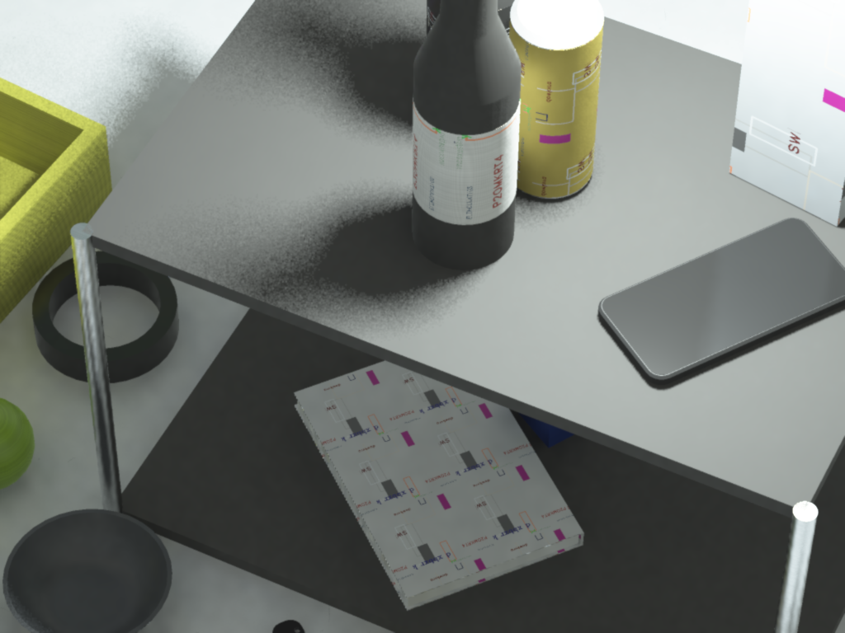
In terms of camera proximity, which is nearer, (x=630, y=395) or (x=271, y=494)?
(x=630, y=395)

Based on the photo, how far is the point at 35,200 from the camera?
7.174 ft

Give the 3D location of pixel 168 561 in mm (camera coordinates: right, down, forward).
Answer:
(-162, 156, 2051)

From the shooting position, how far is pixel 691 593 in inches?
81.14

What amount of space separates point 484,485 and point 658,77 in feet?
0.993

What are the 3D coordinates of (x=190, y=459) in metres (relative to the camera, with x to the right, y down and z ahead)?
(-0.153, 0.094, 2.127)

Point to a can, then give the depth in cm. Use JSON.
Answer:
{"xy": [557, 92], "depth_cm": 183.7}

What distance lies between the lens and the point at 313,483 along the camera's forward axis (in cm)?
211.5

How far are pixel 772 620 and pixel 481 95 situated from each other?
46.3 centimetres

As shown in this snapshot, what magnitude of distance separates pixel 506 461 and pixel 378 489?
87mm

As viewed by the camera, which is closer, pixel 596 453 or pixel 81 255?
pixel 81 255

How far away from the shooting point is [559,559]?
2077mm

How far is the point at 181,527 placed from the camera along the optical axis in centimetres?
209.2

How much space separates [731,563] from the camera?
2.076m

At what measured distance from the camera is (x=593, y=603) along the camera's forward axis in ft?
6.743

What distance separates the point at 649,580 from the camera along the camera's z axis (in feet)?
6.782

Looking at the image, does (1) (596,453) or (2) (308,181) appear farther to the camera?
(1) (596,453)

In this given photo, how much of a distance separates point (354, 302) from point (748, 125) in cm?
25.4
